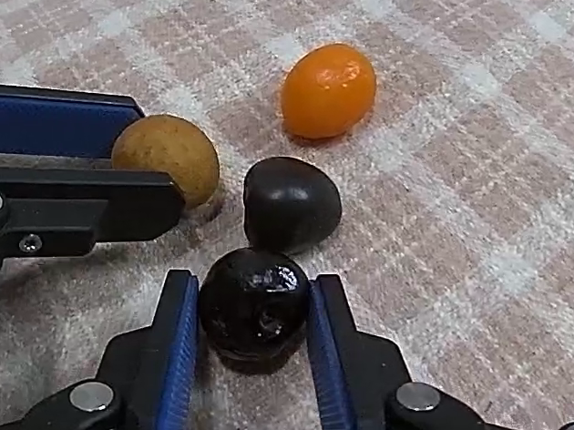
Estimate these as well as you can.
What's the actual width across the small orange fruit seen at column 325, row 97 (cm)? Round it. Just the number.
3
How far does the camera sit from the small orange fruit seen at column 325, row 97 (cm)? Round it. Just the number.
15
